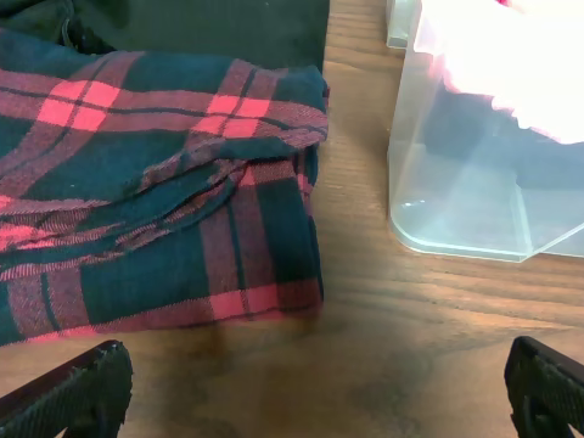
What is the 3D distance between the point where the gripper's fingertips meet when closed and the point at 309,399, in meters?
0.09

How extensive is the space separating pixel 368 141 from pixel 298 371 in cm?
14.3

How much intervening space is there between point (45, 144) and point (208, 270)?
0.10 metres

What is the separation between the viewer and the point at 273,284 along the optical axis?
0.17 metres

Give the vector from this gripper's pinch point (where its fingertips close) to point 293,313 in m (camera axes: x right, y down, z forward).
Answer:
(-0.003, 0.010, 0.088)

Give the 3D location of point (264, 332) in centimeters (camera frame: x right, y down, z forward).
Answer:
(-1.3, 5.3, 18.4)

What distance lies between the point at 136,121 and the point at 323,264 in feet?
0.38

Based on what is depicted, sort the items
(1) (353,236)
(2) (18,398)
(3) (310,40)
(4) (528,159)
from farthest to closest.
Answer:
(3) (310,40) → (1) (353,236) → (4) (528,159) → (2) (18,398)

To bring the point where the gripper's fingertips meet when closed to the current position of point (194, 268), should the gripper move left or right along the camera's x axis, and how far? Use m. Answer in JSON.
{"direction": "left", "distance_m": 0.046}

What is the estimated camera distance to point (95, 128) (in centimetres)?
19.6

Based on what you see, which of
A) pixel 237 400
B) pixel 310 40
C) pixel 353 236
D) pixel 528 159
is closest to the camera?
pixel 528 159

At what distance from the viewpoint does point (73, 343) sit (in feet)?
0.59

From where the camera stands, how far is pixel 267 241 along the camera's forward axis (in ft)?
0.58

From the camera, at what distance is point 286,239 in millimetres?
178

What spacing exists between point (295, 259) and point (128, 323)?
7.6cm

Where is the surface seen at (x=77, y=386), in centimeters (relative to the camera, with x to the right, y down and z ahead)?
(-4.1, 3.2, 7.7)

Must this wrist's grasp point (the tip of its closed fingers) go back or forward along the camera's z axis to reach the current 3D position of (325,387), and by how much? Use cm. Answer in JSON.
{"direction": "forward", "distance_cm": 7.7}

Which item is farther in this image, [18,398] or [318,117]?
[318,117]

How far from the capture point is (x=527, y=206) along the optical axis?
0.16 meters

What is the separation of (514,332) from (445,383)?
0.147ft

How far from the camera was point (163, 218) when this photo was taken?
0.18 meters

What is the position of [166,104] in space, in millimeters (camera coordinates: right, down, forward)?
(-63, -58, 201)

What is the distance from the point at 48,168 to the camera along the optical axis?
18.1cm

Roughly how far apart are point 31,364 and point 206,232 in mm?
94

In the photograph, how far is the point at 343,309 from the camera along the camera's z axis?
19.1cm

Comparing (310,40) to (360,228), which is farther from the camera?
(310,40)

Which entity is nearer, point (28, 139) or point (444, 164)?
point (444, 164)
